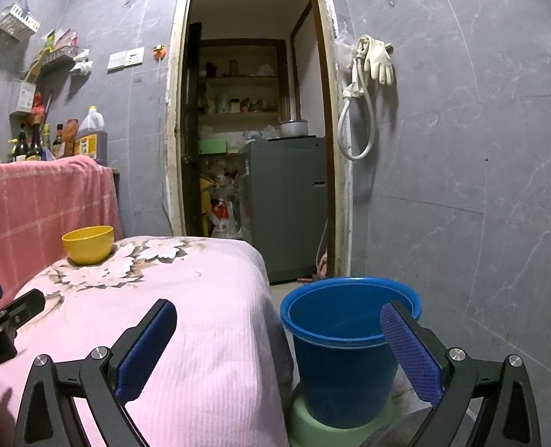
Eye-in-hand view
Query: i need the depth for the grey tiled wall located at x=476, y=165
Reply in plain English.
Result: The photo places the grey tiled wall located at x=476, y=165 at a depth of 471 millimeters.
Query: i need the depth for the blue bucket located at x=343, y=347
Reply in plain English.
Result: The photo places the blue bucket located at x=343, y=347 at a depth of 304 millimeters.
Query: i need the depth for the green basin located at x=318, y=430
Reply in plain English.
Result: The photo places the green basin located at x=318, y=430 at a depth of 379 millimeters.
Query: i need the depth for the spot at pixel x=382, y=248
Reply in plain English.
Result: The photo places the spot at pixel x=382, y=248 at a depth of 971 millimeters.
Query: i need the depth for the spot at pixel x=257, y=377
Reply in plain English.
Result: The photo places the spot at pixel x=257, y=377 at a depth of 211 millimeters.
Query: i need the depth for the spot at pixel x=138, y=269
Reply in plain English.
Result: The photo places the spot at pixel x=138, y=269 at a depth of 412 millimeters.
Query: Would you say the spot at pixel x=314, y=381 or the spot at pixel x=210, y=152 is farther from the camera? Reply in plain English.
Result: Comparing the spot at pixel x=210, y=152 and the spot at pixel x=314, y=381, the more distant object is the spot at pixel x=210, y=152.
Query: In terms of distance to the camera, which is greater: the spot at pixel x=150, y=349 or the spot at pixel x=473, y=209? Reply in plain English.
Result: Between the spot at pixel x=150, y=349 and the spot at pixel x=473, y=209, the object deeper in the scene is the spot at pixel x=473, y=209.
